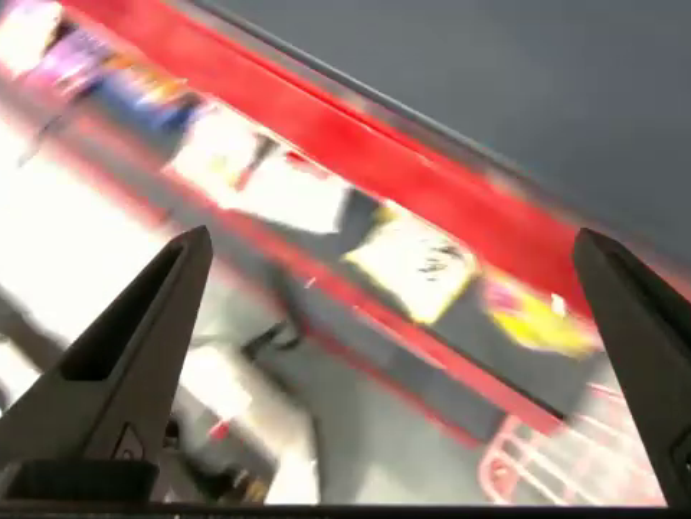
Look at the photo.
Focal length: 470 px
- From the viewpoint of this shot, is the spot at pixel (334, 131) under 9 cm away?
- no
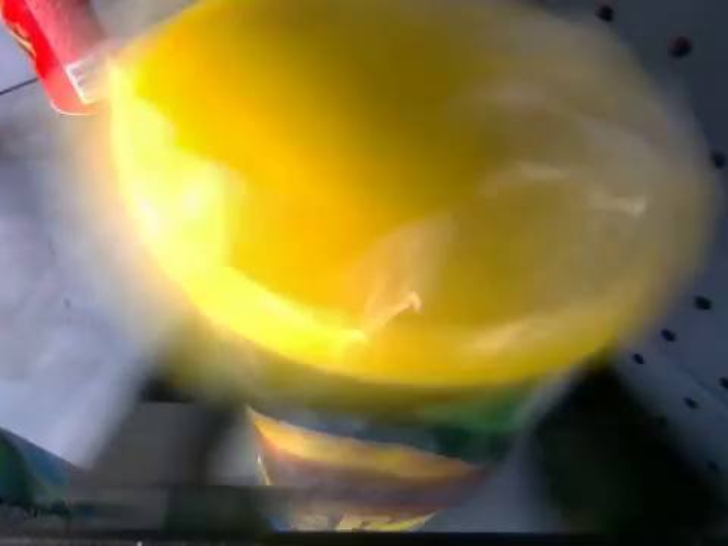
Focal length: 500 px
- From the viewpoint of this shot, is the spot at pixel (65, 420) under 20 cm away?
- no
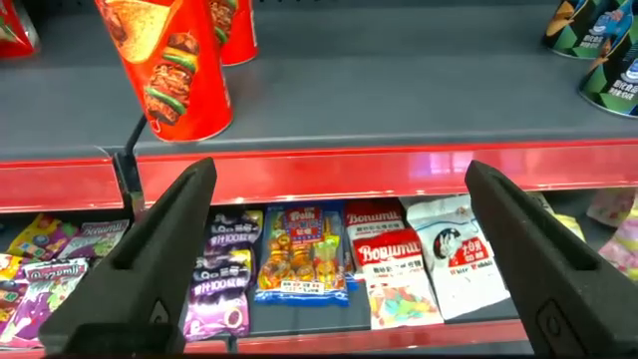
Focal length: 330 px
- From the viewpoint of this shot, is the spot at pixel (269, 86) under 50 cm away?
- yes
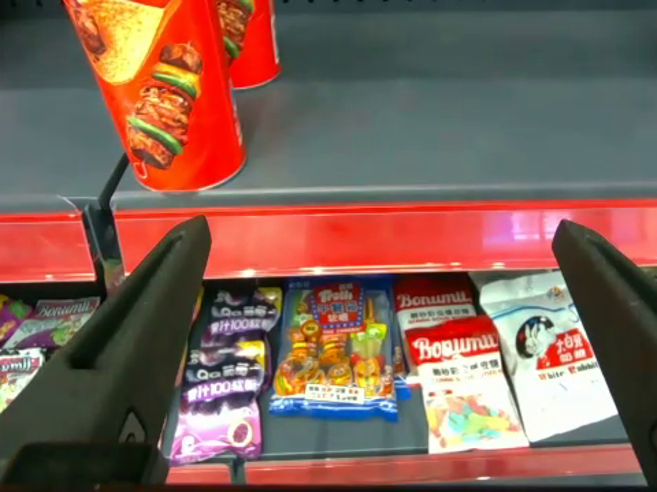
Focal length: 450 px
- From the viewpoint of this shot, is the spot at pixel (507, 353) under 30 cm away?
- no
